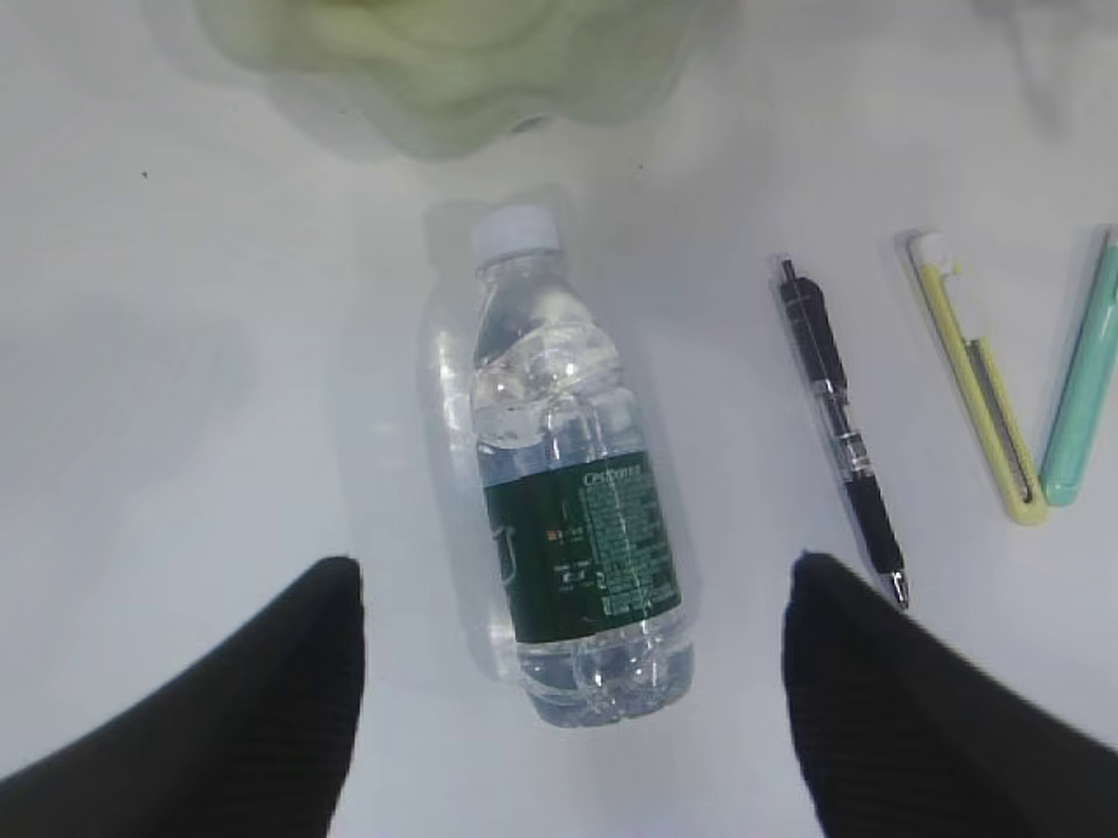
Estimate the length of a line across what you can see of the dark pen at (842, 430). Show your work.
True span ≈ 14.0 cm
Edges: (791, 262), (893, 596)
Span in pixels = √((893 - 791)² + (596 - 262)²) = 349 px
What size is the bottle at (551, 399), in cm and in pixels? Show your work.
True span ≈ 17.5 cm
Edges: (512, 207), (618, 720)
Span in pixels = √((618 - 512)² + (720 - 207)²) = 524 px
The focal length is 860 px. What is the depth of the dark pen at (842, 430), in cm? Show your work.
Depth = focal length × true span / span in pixels = 860 × 14.0 / 349 = 34.5 cm
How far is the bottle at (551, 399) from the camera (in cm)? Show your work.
Depth = focal length × true span / span in pixels = 860 × 17.5 / 524 = 28.7 cm
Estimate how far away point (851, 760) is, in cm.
9.7
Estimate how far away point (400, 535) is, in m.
0.321
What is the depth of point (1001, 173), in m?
0.381
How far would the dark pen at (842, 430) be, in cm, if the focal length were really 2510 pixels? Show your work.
Depth = focal length × true span / span in pixels = 2510 × 14.0 / 349 = 100.7 cm
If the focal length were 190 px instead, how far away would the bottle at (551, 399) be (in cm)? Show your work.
Depth = focal length × true span / span in pixels = 190 × 17.5 / 524 = 6.3 cm
